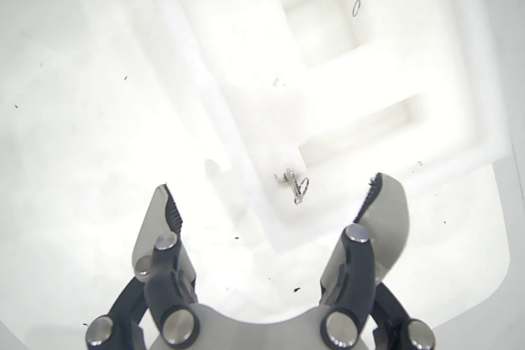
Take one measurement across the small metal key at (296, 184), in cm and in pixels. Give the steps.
Physical size ≈ 2.5 cm
Edges: (285, 170), (304, 195)
Size in the image = √((304 - 285)² + (195 - 170)²) = 31 px
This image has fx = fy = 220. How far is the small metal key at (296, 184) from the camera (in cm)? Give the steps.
Distance from the camera = focal length × physical size / size in the image = 220 × 2.5 / 31 = 17.7 cm
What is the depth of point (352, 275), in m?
0.070
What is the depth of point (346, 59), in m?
0.150
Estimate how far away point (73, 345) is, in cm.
24.9
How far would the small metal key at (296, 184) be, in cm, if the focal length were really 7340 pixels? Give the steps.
Distance from the camera = focal length × physical size / size in the image = 7340 × 2.5 / 31 = 591.9 cm
